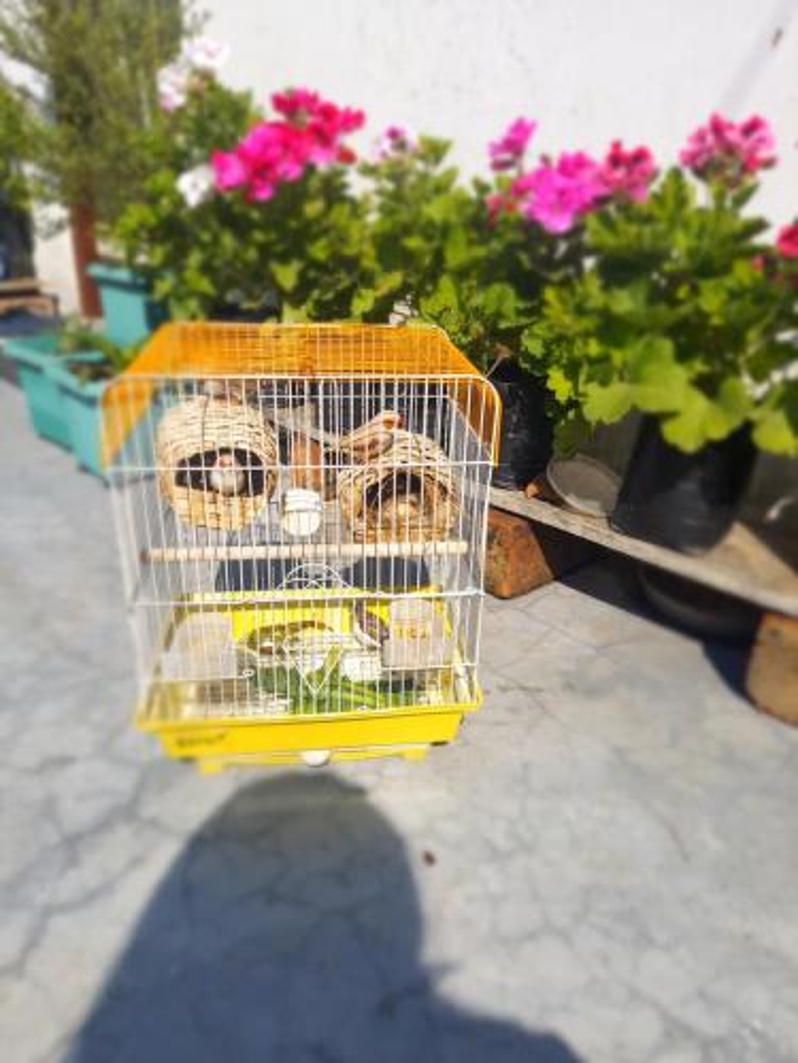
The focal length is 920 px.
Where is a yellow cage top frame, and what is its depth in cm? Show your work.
Position in the image: (298, 364)
Edges: (107, 390), (469, 364)
Apparent span = sqrt((469 - 107)^2 + (390 - 364)^2) = 363 px
Physical span ≈ 35.6 cm
Depth = focal length * physical span / apparent span = 920 * 35.6 / 363 = 90.2 cm
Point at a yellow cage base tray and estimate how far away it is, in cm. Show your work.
Position in the image: (290, 728)
Edges: (141, 706), (477, 706)
Apparent span = 477 - 141 = 336 px
Physical span ≈ 29.2 cm
Depth = focal length * physical span / apparent span = 920 * 29.2 / 336 = 80.0 cm
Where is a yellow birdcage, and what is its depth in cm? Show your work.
Position in the image: (303, 536)
Edges: (294, 328), (311, 762)
Apparent span = sqrt((311 - 294)^2 + (762 - 328)^2) = 434 px
Physical span ≈ 40.4 cm
Depth = focal length * physical span / apparent span = 920 * 40.4 / 434 = 85.6 cm
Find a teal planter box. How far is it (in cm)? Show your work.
Position in the image: (79, 411)
Edges: (69, 356), (94, 475)
Apparent span = sqrt((94 - 69)^2 + (475 - 356)^2) = 122 px
Physical span ≈ 17.3 cm
Depth = focal length * physical span / apparent span = 920 * 17.3 / 122 = 130.5 cm
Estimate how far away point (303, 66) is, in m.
1.295
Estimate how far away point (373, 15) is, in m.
1.241
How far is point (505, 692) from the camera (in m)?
0.976
